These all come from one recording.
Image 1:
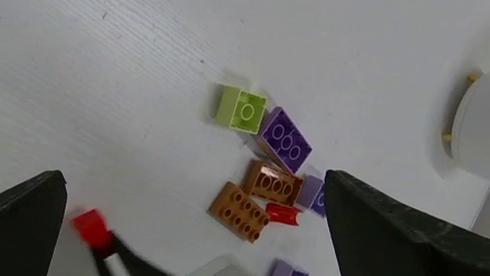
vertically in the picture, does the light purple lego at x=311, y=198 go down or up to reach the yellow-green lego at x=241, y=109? up
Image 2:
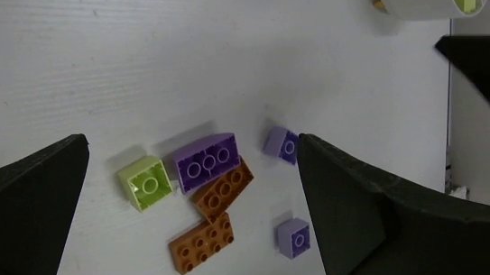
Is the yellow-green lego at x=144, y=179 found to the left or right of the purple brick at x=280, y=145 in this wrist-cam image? left
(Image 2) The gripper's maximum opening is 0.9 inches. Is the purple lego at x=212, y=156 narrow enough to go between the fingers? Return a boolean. false
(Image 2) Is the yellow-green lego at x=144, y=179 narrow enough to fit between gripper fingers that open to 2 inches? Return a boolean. true
